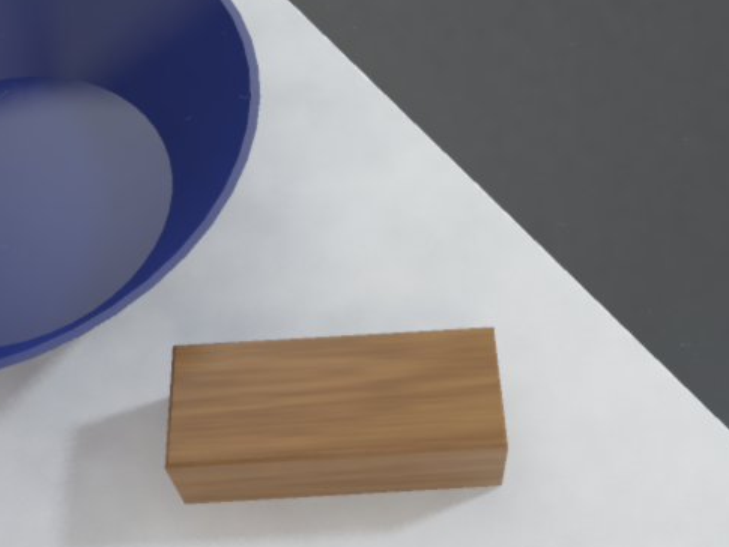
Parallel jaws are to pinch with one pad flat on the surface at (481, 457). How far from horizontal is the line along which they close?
roughly 1°
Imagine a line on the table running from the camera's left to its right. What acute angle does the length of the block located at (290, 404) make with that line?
roughly 2°
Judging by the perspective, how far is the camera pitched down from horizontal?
roughly 58°
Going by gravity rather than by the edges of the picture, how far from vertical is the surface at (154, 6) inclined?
roughly 36°
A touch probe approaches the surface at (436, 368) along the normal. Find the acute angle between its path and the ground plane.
roughly 90°
